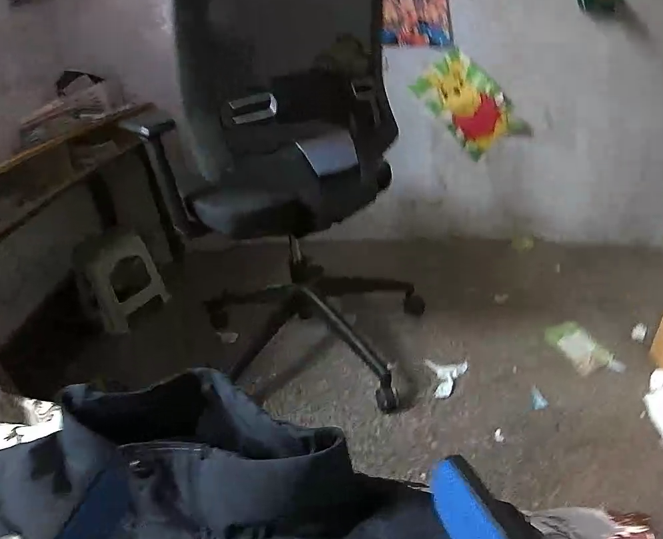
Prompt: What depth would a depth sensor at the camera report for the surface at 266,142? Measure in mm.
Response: 703 millimetres

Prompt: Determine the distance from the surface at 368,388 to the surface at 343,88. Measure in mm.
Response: 701 millimetres

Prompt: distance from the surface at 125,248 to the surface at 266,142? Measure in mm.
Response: 858 millimetres

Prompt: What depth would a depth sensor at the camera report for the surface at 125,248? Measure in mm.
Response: 1302 millimetres

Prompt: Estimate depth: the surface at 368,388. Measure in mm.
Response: 995 millimetres

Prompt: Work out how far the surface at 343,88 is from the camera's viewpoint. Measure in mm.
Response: 750 millimetres

